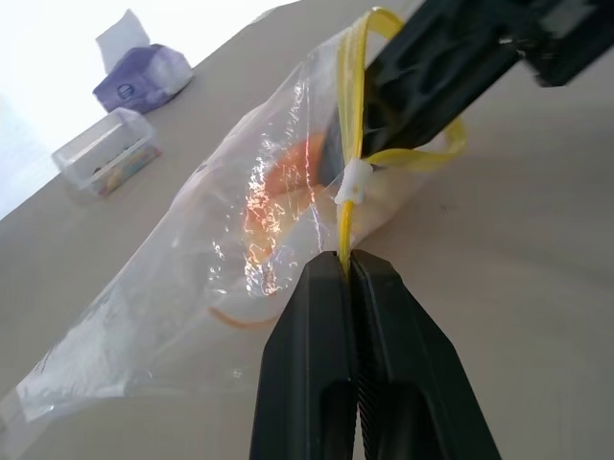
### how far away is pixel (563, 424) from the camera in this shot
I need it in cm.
around 10.6 centimeters

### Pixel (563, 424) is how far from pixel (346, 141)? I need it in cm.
around 10.0 centimeters

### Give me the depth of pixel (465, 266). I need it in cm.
around 15.7 centimeters

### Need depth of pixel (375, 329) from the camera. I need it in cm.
around 6.8 centimeters

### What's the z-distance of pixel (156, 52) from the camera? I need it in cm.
around 57.4 centimeters

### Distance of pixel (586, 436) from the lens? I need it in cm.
around 10.2 centimeters

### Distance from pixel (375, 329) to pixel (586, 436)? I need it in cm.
around 8.2 centimeters

